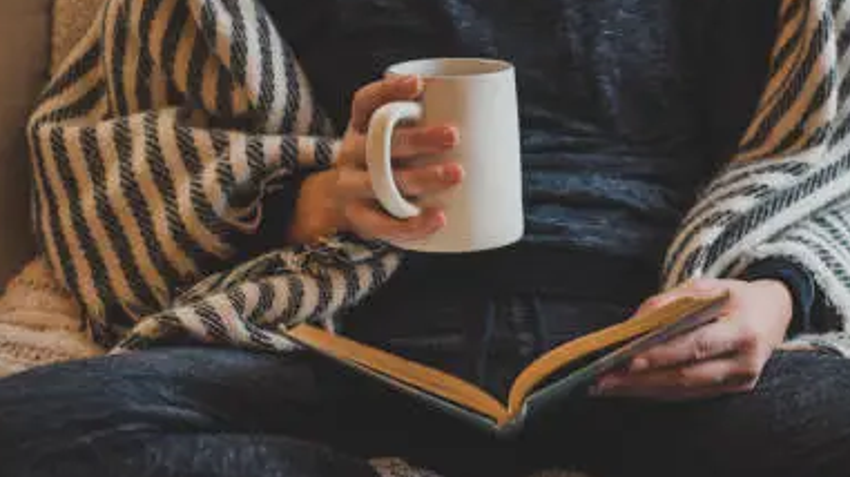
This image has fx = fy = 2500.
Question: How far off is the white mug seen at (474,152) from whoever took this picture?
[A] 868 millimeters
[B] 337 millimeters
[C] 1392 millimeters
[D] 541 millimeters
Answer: C

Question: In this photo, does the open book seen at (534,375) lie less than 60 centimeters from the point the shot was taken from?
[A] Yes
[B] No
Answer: B

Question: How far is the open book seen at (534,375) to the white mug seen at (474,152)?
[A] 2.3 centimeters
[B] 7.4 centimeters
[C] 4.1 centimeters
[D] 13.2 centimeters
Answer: D

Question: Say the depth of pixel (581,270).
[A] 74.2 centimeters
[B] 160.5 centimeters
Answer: B

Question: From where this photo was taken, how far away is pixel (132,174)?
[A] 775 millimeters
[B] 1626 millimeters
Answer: B

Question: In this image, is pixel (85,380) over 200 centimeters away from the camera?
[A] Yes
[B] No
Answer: B

